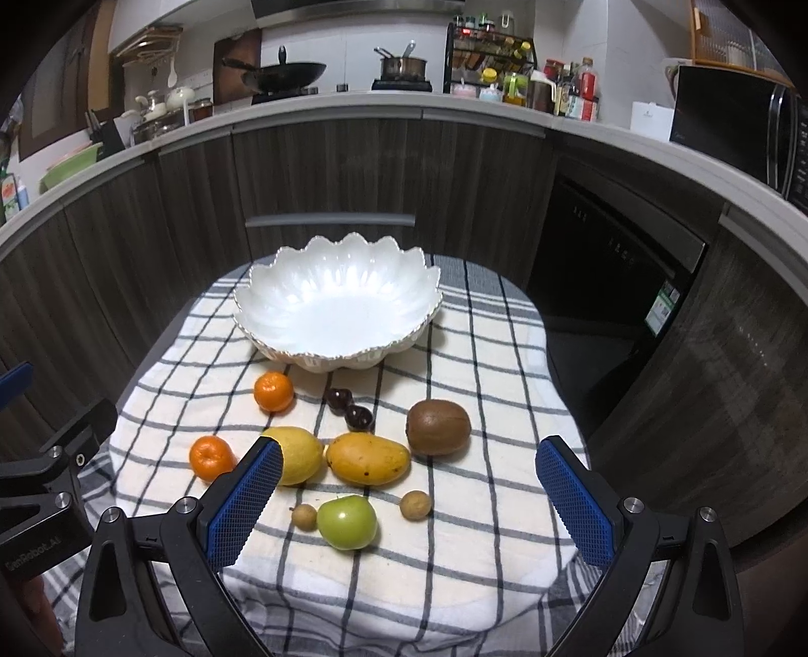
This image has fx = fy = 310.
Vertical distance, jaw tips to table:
0.168 meters
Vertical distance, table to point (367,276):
0.023 meters
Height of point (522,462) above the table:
0.000 meters
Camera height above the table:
0.282 meters
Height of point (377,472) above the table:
0.028 meters
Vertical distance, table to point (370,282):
0.017 meters
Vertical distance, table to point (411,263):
0.055 meters
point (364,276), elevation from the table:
0.022 meters
